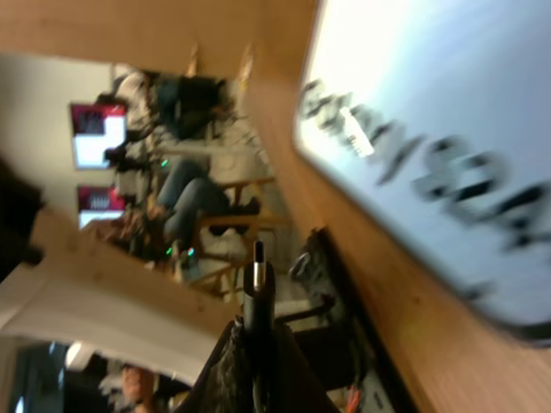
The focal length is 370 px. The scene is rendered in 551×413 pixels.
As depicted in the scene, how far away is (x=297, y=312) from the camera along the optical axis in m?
0.439

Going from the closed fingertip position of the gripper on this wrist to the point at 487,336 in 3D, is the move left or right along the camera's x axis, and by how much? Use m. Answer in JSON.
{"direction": "right", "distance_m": 0.159}

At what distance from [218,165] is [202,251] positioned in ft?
5.264

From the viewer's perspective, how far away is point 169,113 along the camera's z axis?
3489mm

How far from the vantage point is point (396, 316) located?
0.367 meters

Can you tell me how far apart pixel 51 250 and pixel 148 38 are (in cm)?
56.3

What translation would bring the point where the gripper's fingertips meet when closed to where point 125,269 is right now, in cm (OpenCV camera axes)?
(-9.3, 0.5, 13.9)

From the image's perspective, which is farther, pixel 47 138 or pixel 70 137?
pixel 47 138

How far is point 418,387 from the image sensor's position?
0.342 metres

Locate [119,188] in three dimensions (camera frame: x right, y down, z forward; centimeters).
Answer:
(-107.6, -12.3, 255.4)

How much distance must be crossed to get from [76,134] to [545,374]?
2.894 m

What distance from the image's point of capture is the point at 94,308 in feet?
0.708

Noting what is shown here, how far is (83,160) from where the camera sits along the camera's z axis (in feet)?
8.678

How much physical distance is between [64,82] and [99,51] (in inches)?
136.75

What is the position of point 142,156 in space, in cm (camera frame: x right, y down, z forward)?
(-87.2, -32.8, 243.3)

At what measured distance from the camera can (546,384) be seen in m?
0.240

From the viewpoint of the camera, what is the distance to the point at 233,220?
2.058 metres

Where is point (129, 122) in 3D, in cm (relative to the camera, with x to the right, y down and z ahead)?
(-107.4, -61.9, 270.5)

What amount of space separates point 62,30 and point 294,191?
18.57 inches

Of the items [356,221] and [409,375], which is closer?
[409,375]

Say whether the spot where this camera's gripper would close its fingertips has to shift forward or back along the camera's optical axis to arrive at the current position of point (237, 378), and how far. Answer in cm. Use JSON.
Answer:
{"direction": "back", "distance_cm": 3.0}

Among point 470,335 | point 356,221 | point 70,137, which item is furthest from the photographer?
point 70,137

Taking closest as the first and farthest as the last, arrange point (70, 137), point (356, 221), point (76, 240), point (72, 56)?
point (76, 240)
point (356, 221)
point (72, 56)
point (70, 137)

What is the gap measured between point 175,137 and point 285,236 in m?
1.781

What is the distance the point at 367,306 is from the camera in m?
0.407

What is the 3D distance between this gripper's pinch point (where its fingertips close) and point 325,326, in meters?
0.330

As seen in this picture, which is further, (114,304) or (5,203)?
(114,304)
